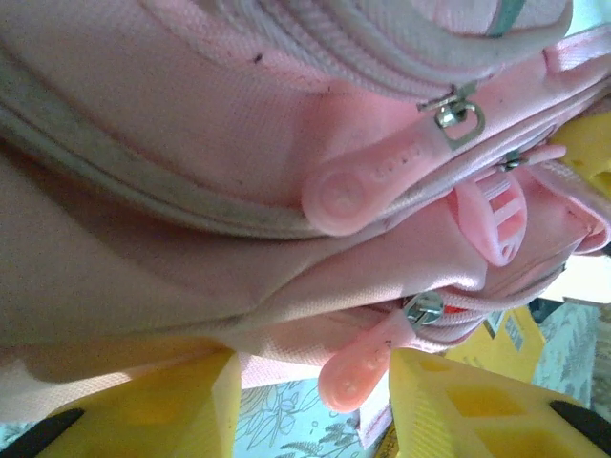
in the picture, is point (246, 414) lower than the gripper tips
yes
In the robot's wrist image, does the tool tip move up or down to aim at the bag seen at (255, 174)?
up
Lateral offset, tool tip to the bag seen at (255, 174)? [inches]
left 0.5
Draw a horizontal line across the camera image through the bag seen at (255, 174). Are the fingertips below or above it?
below
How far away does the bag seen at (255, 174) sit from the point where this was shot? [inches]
3.0
